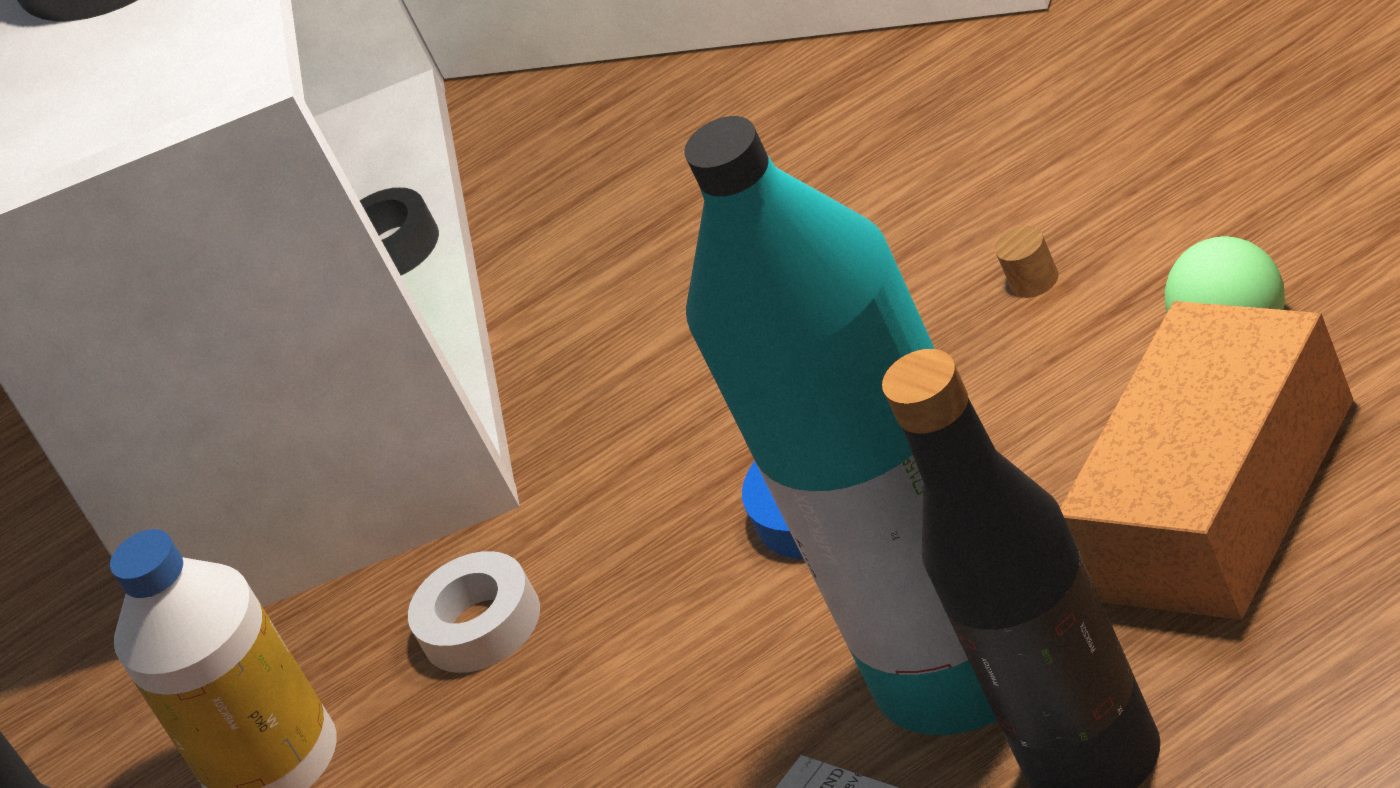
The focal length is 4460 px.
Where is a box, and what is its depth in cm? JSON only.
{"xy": [1207, 458], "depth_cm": 191.7}
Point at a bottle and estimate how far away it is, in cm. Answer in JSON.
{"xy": [1019, 594], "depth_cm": 179.0}
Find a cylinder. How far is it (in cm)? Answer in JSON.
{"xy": [1026, 261], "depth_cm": 210.8}
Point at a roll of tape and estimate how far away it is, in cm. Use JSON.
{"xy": [484, 630], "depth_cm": 206.3}
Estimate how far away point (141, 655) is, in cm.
200.2
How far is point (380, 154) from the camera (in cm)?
237.0
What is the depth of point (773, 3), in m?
2.32
